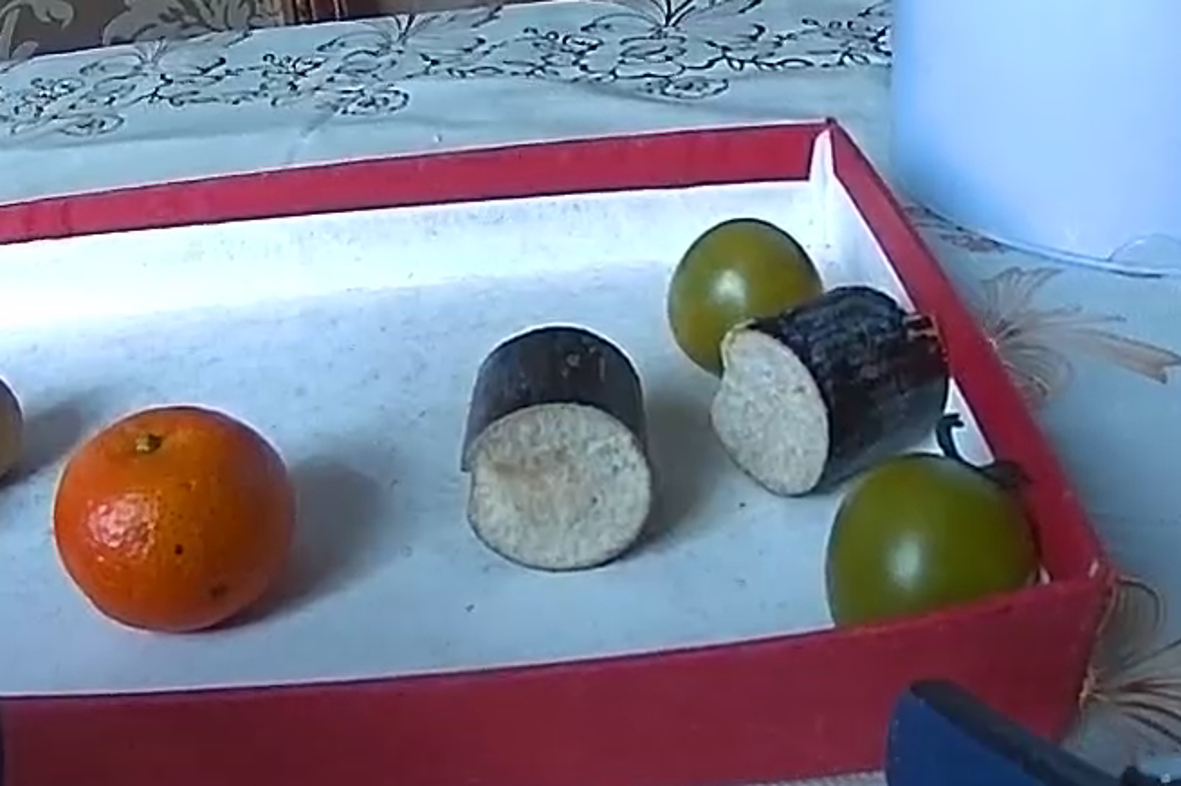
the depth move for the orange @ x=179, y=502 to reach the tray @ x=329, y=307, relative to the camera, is farther
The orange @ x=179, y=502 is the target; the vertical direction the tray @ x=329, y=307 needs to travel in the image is down.
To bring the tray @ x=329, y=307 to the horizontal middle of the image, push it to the right.
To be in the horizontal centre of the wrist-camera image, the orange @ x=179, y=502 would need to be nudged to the right.
